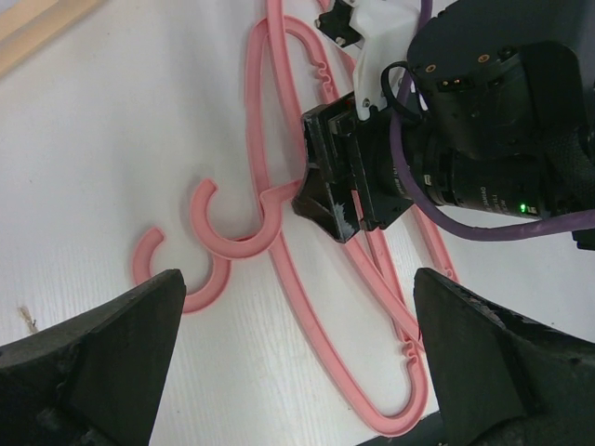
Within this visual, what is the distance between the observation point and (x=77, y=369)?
0.257 feet

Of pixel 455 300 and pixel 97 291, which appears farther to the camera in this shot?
pixel 97 291

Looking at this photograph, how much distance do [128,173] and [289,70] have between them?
175mm

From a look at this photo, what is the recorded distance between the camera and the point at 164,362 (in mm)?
127

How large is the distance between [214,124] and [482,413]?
319 millimetres

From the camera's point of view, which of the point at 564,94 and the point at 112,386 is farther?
the point at 564,94

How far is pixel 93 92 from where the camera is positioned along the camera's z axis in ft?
1.069

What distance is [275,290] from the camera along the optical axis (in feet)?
1.161

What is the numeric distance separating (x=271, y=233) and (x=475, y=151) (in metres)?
0.195

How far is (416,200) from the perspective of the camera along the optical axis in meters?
0.244

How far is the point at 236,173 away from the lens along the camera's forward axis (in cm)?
35.8

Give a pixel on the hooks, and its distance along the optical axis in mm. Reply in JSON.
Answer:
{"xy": [228, 243], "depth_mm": 331}

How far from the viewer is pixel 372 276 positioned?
15.08 inches

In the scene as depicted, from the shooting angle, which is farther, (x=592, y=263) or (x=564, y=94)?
(x=592, y=263)

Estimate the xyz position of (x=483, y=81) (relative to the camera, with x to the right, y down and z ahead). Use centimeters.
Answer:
(7.3, -5.5, 15.5)

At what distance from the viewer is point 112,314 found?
3.88 inches

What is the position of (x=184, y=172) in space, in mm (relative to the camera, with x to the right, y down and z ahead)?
(-96, -43, 342)

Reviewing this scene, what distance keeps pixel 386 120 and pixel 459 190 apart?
0.069m
